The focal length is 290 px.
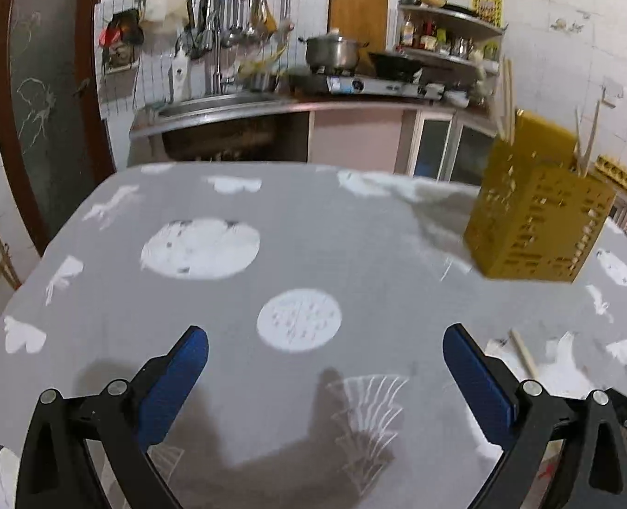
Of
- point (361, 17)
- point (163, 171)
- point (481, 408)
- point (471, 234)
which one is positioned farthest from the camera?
point (361, 17)

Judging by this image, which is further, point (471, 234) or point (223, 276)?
point (471, 234)

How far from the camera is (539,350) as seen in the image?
17.9cm

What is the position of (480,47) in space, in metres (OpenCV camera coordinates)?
(1.114, -1.397, 1.297)

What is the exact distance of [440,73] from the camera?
1.646 metres

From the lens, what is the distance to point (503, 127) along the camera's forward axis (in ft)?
0.723

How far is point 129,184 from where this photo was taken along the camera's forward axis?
0.351 m

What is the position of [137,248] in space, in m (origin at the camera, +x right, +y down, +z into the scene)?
(-0.177, -0.005, 0.250)

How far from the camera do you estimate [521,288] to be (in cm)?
23.9

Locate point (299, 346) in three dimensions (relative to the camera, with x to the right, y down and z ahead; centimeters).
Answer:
(-1.0, 6.3, 18.8)

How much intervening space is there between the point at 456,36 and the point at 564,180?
2.009 metres

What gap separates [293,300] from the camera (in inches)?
8.69

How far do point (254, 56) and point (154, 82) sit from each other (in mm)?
506

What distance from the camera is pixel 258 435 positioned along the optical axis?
137mm

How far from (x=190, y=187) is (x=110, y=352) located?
0.246m

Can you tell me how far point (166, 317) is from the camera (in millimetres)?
195

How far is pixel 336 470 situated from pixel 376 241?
8.45 inches

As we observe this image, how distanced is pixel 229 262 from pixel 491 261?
24.9 centimetres

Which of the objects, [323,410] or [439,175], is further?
[439,175]

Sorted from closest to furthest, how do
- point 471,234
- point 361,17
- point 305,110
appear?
point 471,234 → point 305,110 → point 361,17

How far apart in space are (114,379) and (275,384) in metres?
0.114

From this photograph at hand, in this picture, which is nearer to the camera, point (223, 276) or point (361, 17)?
point (223, 276)

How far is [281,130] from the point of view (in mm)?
1098
